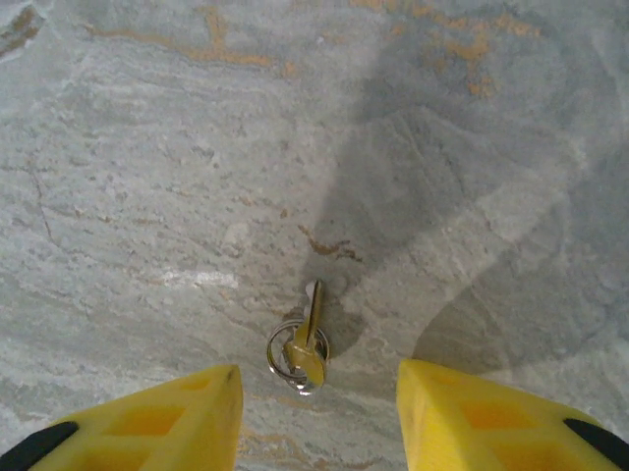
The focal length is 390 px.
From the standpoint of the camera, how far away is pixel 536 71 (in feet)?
0.229

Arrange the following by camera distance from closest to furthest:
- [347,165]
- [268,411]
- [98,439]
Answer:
[98,439]
[347,165]
[268,411]

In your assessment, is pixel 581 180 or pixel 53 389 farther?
pixel 53 389

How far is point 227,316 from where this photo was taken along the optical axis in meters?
0.099

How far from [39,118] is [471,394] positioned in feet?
0.378

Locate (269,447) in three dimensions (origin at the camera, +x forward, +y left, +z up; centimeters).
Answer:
(11.1, 1.4, -6.2)

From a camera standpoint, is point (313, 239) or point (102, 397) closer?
point (313, 239)

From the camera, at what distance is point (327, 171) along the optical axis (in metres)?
0.083

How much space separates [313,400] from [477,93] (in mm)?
84

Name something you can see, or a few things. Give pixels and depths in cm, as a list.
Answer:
- key [309,334]: 9.4 cm

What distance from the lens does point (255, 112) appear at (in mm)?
82

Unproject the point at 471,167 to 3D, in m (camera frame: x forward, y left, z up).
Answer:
(0.077, -0.031, 0.014)

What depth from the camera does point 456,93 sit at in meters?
0.073

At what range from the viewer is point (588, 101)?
0.228 feet

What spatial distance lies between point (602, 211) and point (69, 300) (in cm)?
13.3

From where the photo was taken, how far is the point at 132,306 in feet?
0.343

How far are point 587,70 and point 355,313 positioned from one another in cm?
6.7

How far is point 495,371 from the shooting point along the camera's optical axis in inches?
3.53
